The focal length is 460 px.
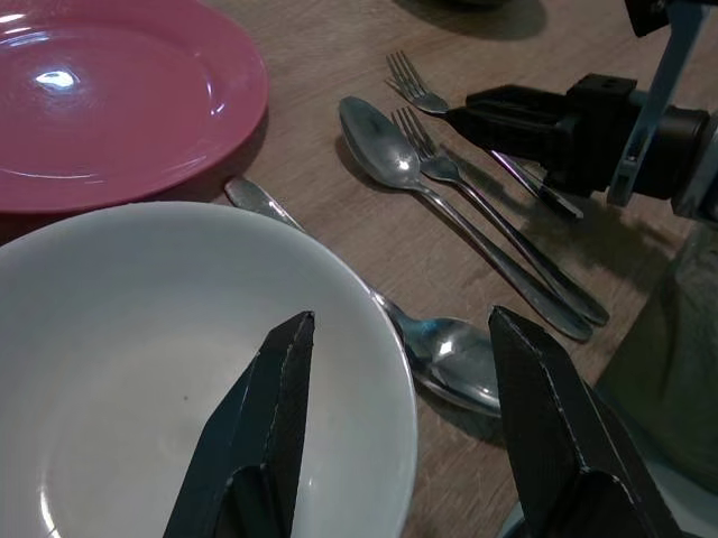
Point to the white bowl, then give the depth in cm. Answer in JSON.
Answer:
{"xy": [134, 369], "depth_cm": 17.7}

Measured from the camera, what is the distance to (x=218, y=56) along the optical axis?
11.19 inches

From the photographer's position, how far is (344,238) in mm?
250

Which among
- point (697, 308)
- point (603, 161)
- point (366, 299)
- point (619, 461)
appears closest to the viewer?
point (619, 461)

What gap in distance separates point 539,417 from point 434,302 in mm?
159

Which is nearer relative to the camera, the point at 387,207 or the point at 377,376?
the point at 377,376

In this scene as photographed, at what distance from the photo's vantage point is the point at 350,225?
0.837 ft

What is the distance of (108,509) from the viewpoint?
0.156 m

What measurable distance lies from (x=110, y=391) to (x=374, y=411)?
0.329 feet

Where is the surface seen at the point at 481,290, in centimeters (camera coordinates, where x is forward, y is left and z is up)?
(24.9, -6.4, -1.2)

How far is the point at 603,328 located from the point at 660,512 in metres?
0.213

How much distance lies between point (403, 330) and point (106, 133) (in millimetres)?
189

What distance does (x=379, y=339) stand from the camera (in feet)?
0.548

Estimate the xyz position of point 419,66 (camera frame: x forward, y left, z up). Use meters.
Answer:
(0.356, -0.043, 0.158)

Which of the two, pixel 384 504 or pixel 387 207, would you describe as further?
pixel 387 207

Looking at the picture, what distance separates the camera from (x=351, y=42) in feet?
1.162

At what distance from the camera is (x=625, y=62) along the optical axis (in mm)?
414

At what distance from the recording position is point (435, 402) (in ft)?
0.670
